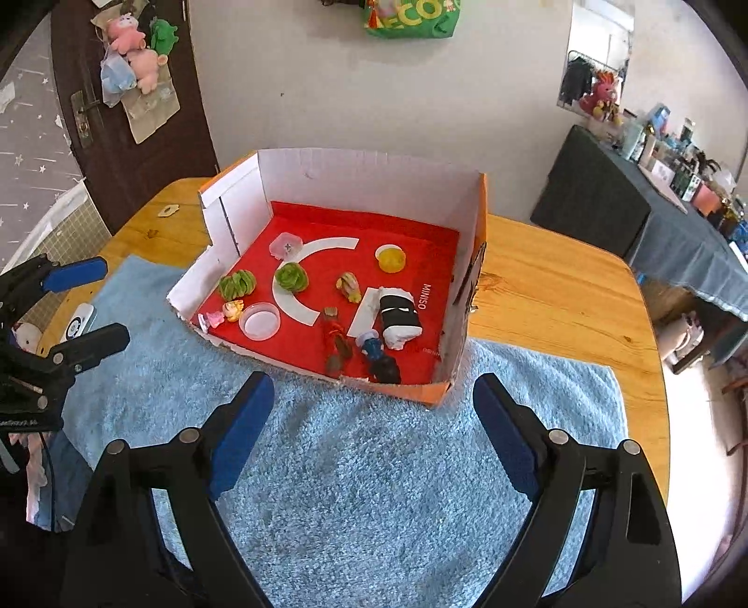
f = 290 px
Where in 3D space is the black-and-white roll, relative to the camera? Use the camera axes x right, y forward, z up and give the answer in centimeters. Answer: 2.5, 24.6, -1.7
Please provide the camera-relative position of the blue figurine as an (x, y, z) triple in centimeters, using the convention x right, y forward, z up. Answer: 0.9, 23.0, -5.2
